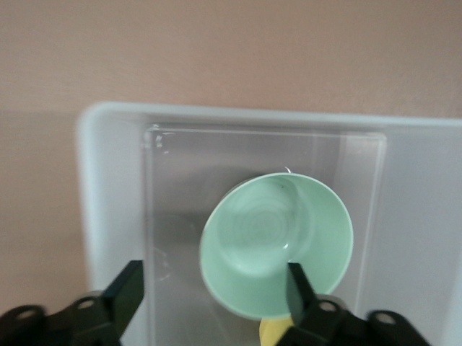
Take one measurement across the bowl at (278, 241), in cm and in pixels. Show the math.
Real size ≈ 12.4 cm
Edges: (205, 284), (344, 205)
Size in pixels = √((344 − 205)² + (284 − 205)²) = 160 px
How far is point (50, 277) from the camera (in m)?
0.247
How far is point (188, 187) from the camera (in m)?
0.248
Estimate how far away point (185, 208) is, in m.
0.251
